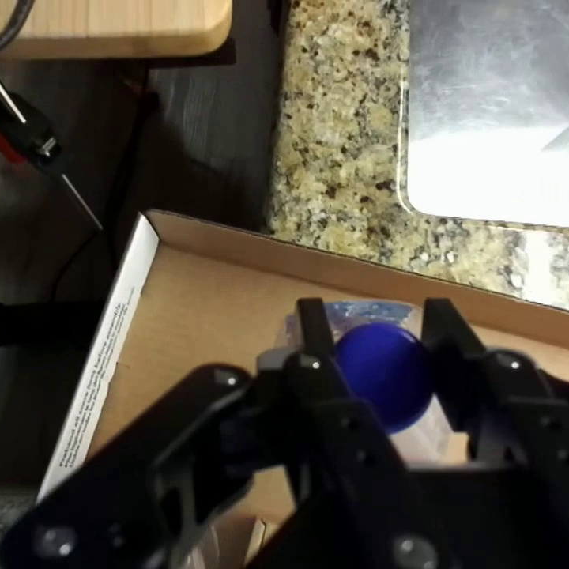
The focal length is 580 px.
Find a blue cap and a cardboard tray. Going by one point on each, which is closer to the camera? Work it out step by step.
Blue cap: at (385, 364), depth ≈ 16.3 cm
Cardboard tray: at (209, 285), depth ≈ 36.1 cm
Compare the depths: 16.3 < 36.1
Closer to the camera: blue cap
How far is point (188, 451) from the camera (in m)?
0.099
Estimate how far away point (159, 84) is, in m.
1.385
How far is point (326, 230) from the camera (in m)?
0.383
